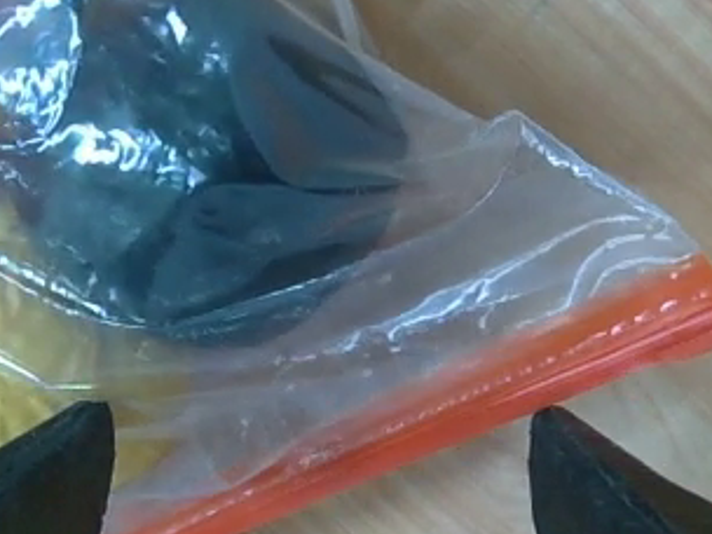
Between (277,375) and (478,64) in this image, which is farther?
(478,64)

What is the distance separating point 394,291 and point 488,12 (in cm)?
6.8

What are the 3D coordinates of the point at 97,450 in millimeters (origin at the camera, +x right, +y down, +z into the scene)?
(-40, 29, 141)

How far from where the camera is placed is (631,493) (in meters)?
0.102

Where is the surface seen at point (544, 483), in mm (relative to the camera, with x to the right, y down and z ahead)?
(29, 34, 140)

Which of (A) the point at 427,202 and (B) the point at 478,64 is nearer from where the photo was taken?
(A) the point at 427,202

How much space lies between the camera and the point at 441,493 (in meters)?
0.213

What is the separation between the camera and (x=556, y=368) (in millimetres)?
142

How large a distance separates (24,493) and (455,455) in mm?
119

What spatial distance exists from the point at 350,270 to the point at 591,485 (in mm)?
57

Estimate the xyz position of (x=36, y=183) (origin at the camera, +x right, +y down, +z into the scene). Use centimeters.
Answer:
(-5.4, -1.4, 15.4)

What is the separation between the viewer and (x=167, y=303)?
14.6cm

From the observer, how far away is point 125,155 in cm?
15.0

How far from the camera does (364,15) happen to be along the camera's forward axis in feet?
0.653

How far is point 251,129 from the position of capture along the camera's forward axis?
14.3cm

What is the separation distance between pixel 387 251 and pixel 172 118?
0.135 feet

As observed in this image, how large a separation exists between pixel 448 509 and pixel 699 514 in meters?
0.121

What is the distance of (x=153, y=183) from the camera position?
148 mm

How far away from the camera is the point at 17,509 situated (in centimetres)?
10.8

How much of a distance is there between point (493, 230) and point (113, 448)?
0.075 metres
